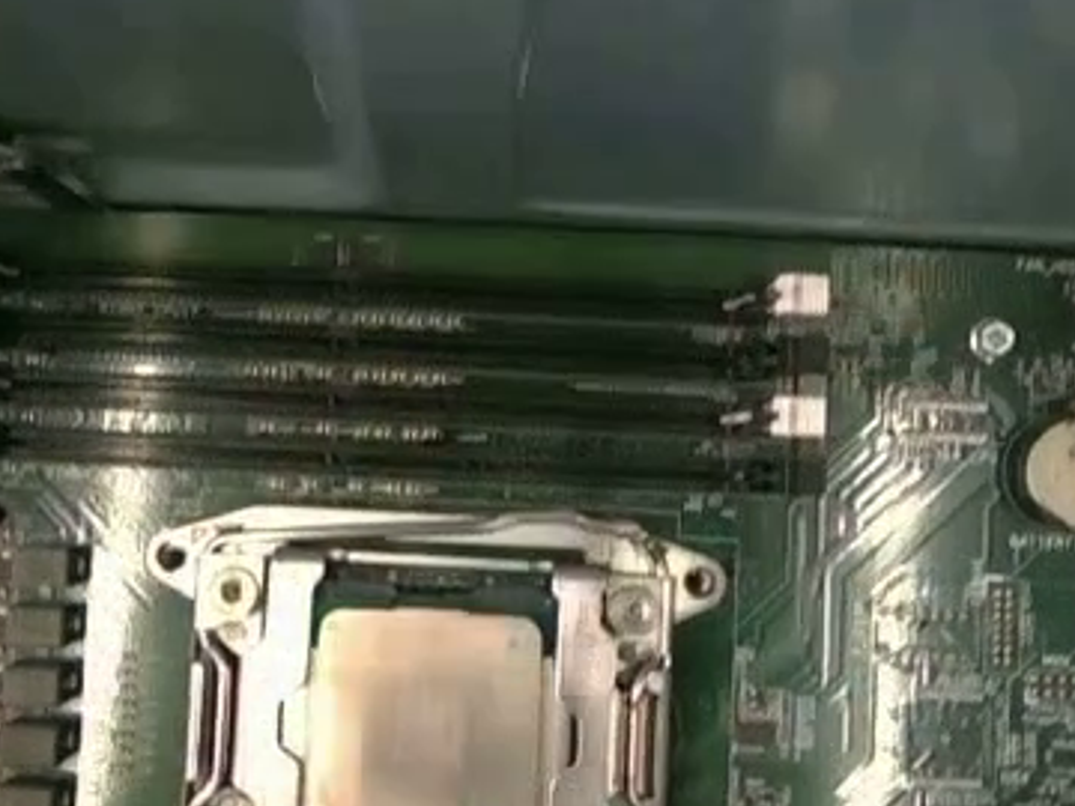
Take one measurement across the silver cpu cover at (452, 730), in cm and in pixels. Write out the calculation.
Actual span ≈ 8.2 cm
Endpoints: (189, 724), (667, 735)
Span in pixels = √((667 − 189)² + (735 − 724)²) = 478 px
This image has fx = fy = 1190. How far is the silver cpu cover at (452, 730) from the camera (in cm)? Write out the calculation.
Distance from the camera = focal length × actual span / span in pixels = 1190 × 8.2 / 478 = 20.4 cm
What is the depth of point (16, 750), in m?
0.202
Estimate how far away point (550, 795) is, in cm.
20.0
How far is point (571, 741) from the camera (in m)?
0.202
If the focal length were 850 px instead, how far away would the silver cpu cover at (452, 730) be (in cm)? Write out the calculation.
Distance from the camera = focal length × actual span / span in pixels = 850 × 8.2 / 478 = 14.6 cm
